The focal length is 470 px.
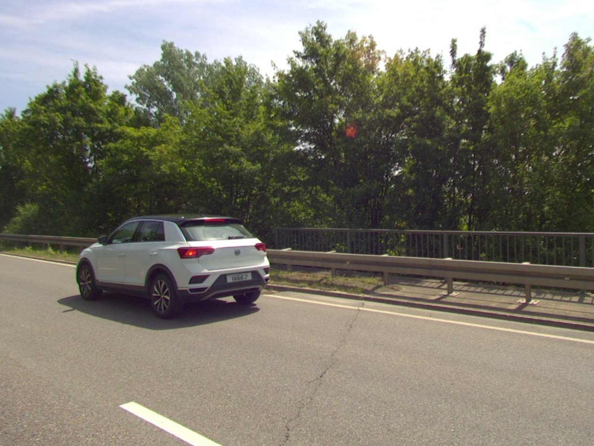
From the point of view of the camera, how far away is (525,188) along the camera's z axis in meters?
11.0

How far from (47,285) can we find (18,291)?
816mm

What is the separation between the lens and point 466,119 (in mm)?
12538

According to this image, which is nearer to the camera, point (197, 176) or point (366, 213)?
point (366, 213)

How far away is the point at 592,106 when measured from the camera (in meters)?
10.0

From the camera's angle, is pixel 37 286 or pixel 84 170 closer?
pixel 37 286

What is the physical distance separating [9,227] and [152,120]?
16.4 m

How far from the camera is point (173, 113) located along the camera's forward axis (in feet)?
80.3

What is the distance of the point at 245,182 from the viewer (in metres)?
18.1

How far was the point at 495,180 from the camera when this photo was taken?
1227cm

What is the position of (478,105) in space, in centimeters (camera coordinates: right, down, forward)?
(452, -284, 1141)

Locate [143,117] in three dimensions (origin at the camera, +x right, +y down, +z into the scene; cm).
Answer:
(-805, -544, 2528)

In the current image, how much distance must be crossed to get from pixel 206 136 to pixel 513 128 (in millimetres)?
11719

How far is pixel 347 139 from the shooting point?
45.5 ft

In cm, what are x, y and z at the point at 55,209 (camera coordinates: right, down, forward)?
(-1453, -78, 2940)

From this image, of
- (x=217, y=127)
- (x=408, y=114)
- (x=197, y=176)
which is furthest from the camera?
(x=197, y=176)

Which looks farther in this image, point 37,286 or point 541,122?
point 37,286

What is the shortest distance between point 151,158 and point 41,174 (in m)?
12.4

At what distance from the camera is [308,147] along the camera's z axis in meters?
15.3

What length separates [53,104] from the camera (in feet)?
86.1

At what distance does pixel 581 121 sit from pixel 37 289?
42.5 feet

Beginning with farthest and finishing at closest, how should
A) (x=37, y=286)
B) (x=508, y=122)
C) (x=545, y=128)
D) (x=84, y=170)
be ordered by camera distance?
(x=84, y=170) → (x=37, y=286) → (x=508, y=122) → (x=545, y=128)

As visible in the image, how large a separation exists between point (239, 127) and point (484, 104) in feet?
31.1
